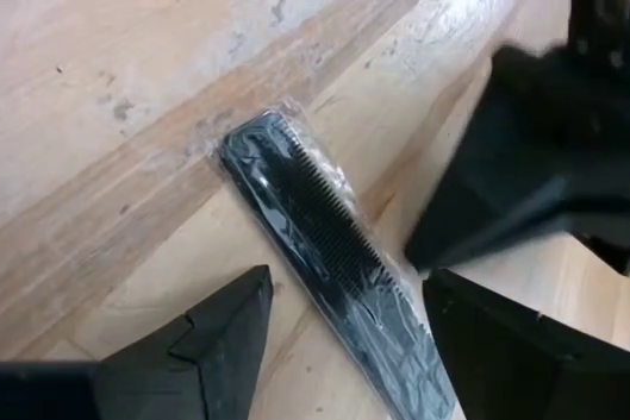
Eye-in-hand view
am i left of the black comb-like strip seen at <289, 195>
no
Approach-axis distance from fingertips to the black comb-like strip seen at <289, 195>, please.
Still 0.011 metres.
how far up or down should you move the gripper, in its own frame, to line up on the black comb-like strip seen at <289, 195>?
It's 0.022 metres up.
